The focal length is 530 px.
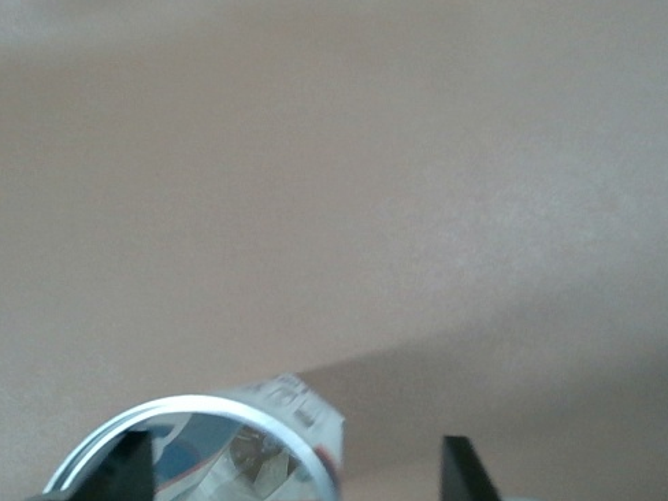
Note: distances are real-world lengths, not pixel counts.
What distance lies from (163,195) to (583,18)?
0.322 metres

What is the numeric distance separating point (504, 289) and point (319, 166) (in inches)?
5.74

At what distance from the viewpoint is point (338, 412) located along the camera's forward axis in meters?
0.326

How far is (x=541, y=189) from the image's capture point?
0.358m

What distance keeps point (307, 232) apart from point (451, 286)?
100 millimetres

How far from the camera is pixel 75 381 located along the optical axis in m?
0.326

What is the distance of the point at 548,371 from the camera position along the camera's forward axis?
333mm

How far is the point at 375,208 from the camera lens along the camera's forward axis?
0.353 meters

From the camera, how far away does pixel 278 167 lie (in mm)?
357

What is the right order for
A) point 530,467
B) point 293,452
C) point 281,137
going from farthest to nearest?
point 281,137 > point 530,467 > point 293,452

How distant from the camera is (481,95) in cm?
37.1

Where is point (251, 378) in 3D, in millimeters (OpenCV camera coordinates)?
(-52, 80, 329)

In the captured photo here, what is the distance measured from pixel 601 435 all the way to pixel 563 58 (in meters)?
0.257

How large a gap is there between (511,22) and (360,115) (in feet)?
0.428

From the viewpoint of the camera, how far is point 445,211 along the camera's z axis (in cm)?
35.3

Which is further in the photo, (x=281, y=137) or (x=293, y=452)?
(x=281, y=137)

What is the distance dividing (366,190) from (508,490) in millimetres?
208

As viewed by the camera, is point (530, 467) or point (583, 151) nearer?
point (530, 467)

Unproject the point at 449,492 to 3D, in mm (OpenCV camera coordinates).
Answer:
(31, 66, 141)

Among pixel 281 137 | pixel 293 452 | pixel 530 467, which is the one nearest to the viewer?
pixel 293 452

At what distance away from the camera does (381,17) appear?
1.250ft

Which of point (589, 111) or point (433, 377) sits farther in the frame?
point (589, 111)

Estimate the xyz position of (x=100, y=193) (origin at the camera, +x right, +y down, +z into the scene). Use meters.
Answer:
(-0.154, -0.037, 0.350)
